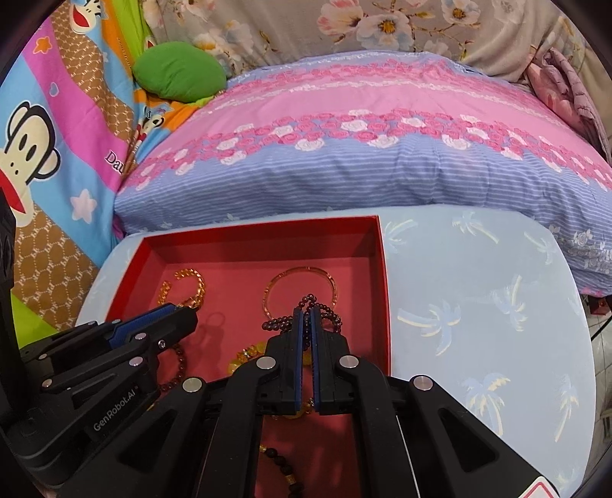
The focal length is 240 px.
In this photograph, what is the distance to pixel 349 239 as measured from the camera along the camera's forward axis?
0.19 metres

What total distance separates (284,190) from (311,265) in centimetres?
11.7

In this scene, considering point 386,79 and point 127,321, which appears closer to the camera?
point 127,321

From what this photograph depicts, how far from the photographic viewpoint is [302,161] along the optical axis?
259mm

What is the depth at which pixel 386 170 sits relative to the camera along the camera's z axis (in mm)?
239

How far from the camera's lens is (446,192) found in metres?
0.23

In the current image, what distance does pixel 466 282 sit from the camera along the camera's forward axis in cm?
16.5

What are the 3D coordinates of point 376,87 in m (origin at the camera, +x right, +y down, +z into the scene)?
(0.152, -0.368, 0.402)

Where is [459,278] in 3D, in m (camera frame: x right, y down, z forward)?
(0.128, 0.017, 0.170)

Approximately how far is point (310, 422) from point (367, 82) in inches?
24.41

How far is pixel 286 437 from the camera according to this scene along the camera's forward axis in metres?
0.13

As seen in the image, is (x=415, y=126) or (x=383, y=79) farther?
(x=383, y=79)

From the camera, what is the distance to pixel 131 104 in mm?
391

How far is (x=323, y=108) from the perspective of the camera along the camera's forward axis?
35.2 cm

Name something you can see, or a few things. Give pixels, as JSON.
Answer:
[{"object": "dark beaded bracelet", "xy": [325, 312]}]

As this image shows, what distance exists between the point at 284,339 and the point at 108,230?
0.44 m

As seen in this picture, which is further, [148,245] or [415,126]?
[415,126]

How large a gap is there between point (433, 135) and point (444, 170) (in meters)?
0.07
